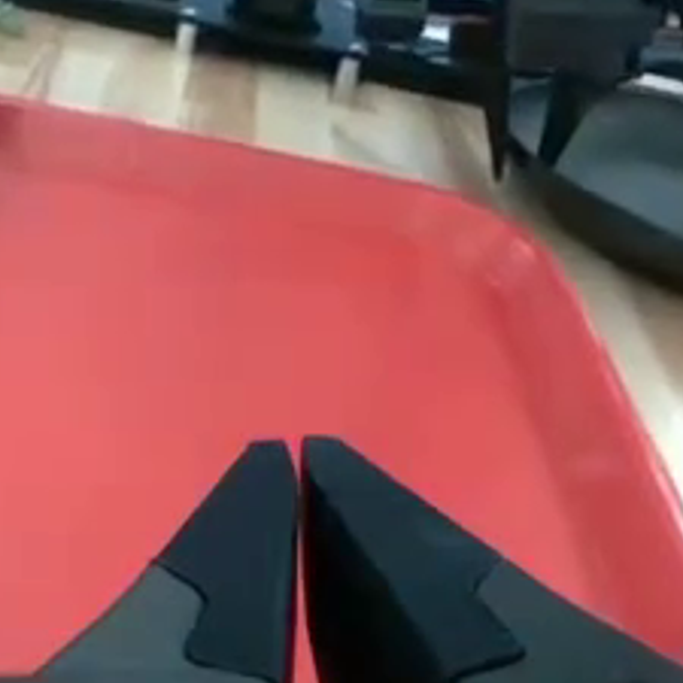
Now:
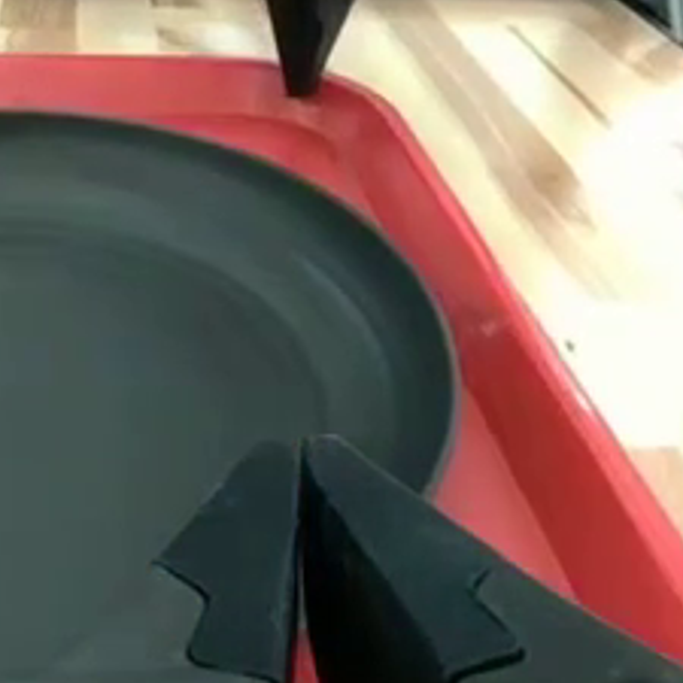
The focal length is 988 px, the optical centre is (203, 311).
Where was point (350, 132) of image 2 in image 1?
[515, 267]
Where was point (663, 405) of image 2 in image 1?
out of view
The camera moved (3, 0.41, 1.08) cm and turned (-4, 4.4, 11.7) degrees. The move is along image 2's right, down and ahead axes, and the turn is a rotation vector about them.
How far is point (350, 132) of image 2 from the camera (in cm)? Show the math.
Match in image 1: (515, 267)
Lens distortion: small
With the camera's turn undone = (515, 267) rotated by (4, -4.4, -11.7) degrees = (414, 146)
Disparity in x = 414 - 350 = 64 px
Pixels from centre = 414 - 203 = 211 px
Depth = (focal length * move right - pixels from centre * move ahead) / disparity = (988 * 3 - 211 * 1.08) / 64 = (2964 - 227.88) / 64 = 2736.12 / 64 = 42.8 cm
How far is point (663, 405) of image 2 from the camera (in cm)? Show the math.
Match in image 1: out of view, so can't triangulate
Depth by eye: about 31.1 cm
